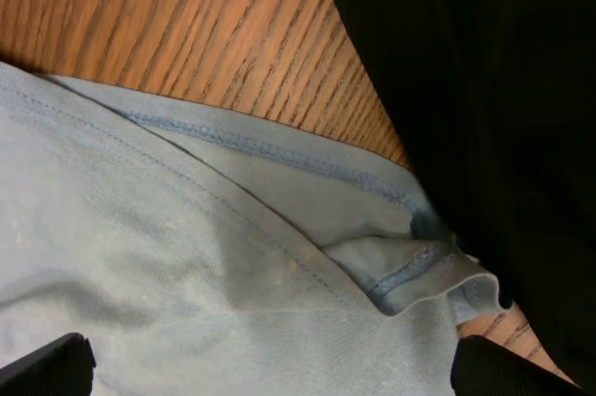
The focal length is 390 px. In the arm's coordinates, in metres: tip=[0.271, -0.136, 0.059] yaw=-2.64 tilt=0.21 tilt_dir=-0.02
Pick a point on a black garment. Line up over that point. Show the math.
Black garment: at (516, 79)
Where the gripper would land: (302, 252)
Error right in the image ≈ 0.066 m
Error up in the image ≈ 0.065 m
Image right, in the arm's axes = (cos(yaw), sin(yaw)) = (cos(-2.64), sin(-2.64)) = (-0.877, -0.481)
Image up, in the arm's axes = (-sin(yaw), cos(yaw)) = (0.481, -0.877)
Move = error right × image right + error up × image up = 0.066 × (-0.877, -0.481) + 0.065 × (0.481, -0.877) = (-0.027, -0.089) m
Goal = tip + move = (0.271, -0.136) + (-0.027, -0.089) = (0.244, -0.225) m
Distance to move = √((-0.027)² + (-0.089)²) = 0.093 m
Lined up before the move (within 0.02 m)? 0.093 ≥ 0.02, so no
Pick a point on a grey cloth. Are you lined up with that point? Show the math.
Grey cloth: at (147, 221)
Where the gripper would land: (302, 252)
Error right in the image ≈ -0.070 m
Error up in the image ≈ 0.006 m
Image right, in the arm's axes = (cos(yaw), sin(yaw)) = (cos(-2.64), sin(-2.64)) = (-0.877, -0.481)
Image up, in the arm's axes = (-sin(yaw), cos(yaw)) = (0.481, -0.877)
Move = error right × image right + error up × image up = -0.070 × (-0.877, -0.481) + 0.006 × (0.481, -0.877) = (0.064, 0.028) m
Goal = tip + move = (0.271, -0.136) + (0.064, 0.028) = (0.335, -0.108) m
Distance to move = √(0.064² + 0.028²) = 0.070 m
Lined up (within 0.02 m)? 0.070 ≥ 0.02, so no
